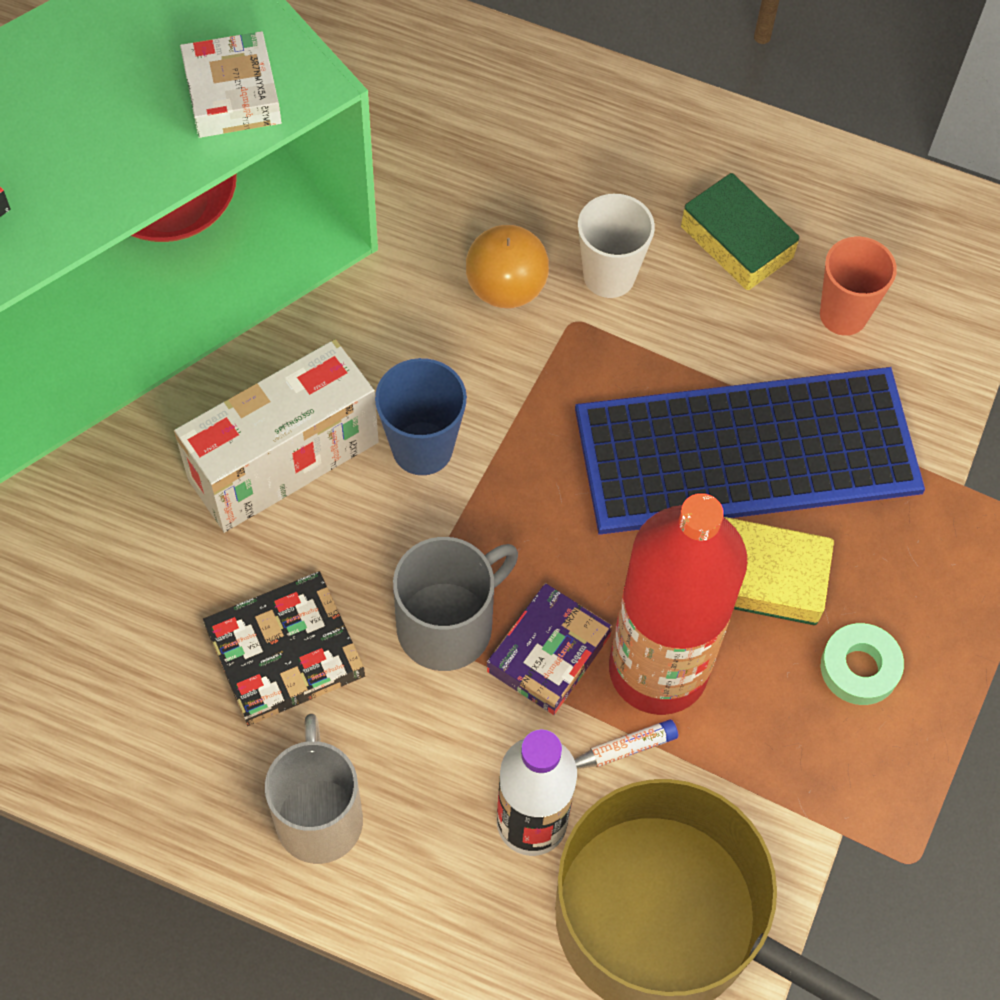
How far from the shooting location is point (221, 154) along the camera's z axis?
154.2 cm

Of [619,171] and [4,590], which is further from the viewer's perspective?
[619,171]

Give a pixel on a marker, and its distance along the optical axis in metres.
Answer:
(628,745), 1.558 metres

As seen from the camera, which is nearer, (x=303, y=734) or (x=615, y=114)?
(x=303, y=734)

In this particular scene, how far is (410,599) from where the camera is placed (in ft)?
5.336

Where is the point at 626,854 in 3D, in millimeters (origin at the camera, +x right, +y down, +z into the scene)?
(105, 294, 1531)

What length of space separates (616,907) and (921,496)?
0.478 metres

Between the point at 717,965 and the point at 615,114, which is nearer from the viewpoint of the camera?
the point at 717,965

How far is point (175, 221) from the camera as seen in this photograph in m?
1.788

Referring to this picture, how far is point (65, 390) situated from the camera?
170.8cm

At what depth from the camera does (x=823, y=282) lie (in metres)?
1.722

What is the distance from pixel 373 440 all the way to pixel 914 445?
50.1cm

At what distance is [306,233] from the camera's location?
5.874ft

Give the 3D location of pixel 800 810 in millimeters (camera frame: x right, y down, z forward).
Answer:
(253, 262, 1555)

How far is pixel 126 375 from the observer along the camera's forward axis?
5.631 feet

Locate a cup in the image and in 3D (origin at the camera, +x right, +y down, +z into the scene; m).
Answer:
(613, 235), at (0.109, -0.253, 1.768)

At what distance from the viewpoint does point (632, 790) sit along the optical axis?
4.827ft

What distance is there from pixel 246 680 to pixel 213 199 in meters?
0.504

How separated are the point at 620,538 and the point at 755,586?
0.436 feet
